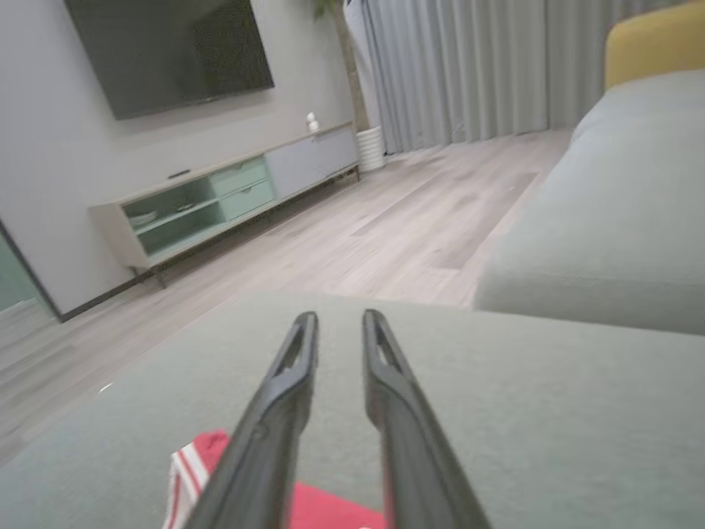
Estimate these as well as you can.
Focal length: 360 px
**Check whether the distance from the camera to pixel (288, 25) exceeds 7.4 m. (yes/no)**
No.

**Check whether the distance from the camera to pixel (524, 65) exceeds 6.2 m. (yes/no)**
No.

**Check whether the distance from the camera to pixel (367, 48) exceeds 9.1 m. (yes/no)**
No.

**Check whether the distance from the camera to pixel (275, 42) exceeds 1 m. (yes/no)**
Yes.

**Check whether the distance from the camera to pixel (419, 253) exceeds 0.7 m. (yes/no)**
Yes.

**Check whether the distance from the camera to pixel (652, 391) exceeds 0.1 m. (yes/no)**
Yes.

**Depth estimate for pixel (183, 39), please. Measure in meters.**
2.24 m.

